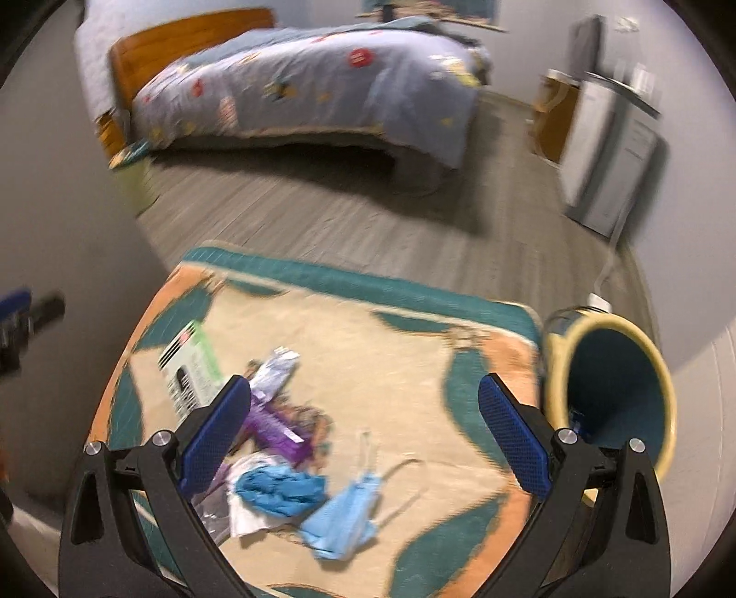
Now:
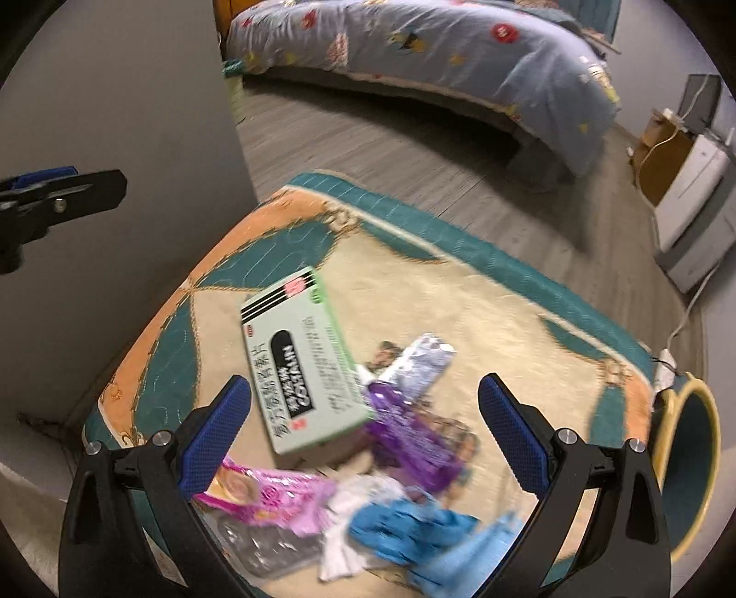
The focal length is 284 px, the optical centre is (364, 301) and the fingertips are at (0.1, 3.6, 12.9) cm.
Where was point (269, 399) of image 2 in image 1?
[179, 412]
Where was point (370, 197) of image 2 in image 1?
[234, 256]
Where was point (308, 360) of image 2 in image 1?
[195, 380]
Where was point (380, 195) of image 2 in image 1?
[241, 253]
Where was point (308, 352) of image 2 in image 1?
[195, 375]
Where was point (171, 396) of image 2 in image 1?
[128, 430]
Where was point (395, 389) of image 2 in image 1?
[259, 392]
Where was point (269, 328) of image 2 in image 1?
[174, 368]
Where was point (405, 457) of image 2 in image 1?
[268, 437]
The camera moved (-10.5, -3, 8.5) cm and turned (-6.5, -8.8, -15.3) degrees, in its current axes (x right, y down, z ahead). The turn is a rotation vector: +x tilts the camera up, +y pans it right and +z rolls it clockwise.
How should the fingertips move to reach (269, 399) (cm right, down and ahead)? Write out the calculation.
Match in image 1: (179, 412)
Lens distortion: too large to triangulate
Depth ≈ 17.8 cm
Right of the camera ≈ -6.5 cm
Down from the camera ≈ 6.7 cm
From the fingertips = (right, down, depth) − fingertips = (-6.5, 6.7, 17.8) − (0.1, 3.6, 12.9) = (-6.6, 3.1, 4.9) cm
Between the fingers? no
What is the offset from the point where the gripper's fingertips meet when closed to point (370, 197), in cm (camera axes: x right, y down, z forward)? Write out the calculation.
Match in image 1: (234, 256)
Lens distortion: too large to triangulate
Depth ≈ 29.2 cm
Right of the camera ≈ 0.7 cm
Down from the camera ≈ -11.3 cm
From the fingertips = (right, down, depth) − fingertips = (0.7, -11.3, 29.2) − (0.1, 3.6, 12.9) = (0.6, -14.9, 16.3) cm
Between the fingers? no
